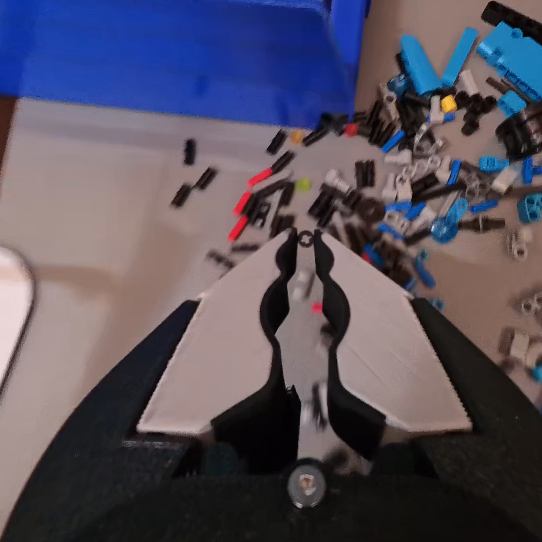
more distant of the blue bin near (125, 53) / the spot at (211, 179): The spot at (211, 179)
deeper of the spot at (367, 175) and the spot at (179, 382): The spot at (367, 175)
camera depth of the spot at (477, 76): 0.193 m
